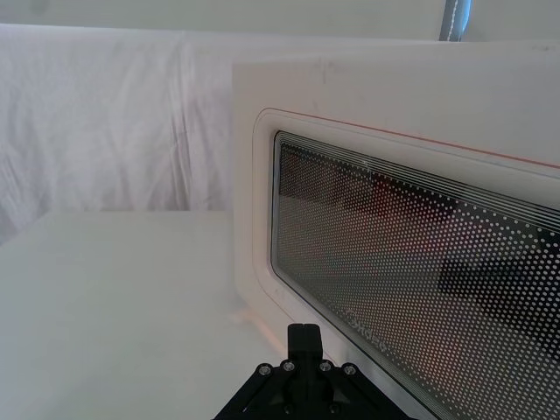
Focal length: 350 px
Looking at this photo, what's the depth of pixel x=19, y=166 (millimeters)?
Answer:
roughly 631 mm
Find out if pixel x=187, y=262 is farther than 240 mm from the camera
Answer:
yes
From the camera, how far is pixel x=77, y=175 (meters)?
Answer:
roughly 0.648 m
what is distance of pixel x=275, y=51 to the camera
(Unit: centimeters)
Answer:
roughly 60.8 cm
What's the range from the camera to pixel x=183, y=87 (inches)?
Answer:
roughly 24.2 in
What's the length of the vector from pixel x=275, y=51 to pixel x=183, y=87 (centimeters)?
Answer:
roughly 17.5 cm
